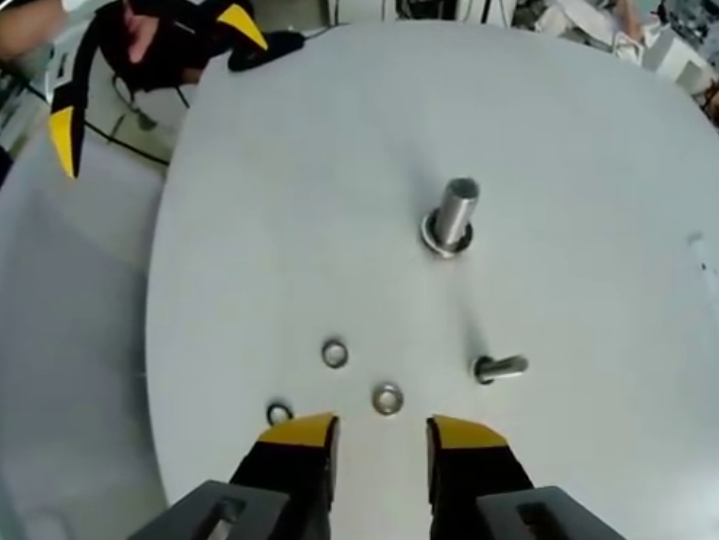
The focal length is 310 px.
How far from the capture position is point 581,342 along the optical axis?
181mm

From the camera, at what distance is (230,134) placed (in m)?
0.281

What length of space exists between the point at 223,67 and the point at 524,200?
42.7 centimetres

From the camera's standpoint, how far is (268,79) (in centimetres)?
31.7

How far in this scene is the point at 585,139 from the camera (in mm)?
259

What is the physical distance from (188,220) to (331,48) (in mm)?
291

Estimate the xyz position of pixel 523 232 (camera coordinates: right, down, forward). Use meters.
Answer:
(0.128, -0.031, 0.218)

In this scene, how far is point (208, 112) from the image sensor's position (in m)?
0.303

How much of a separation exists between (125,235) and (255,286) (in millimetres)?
158

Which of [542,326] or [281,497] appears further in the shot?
[542,326]

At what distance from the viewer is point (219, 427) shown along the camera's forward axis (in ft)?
0.583

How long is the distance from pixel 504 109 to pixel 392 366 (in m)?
0.283

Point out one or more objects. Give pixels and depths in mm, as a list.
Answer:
- small upright bolt (501,366): 144 mm
- large upright bolt (450,213): 169 mm

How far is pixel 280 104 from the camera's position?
0.293 metres

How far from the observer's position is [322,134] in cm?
26.8

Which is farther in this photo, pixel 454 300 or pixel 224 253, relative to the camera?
pixel 224 253

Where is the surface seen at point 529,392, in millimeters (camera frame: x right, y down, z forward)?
(113, 81, 173)

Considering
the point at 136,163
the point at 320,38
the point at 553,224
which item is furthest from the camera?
the point at 320,38
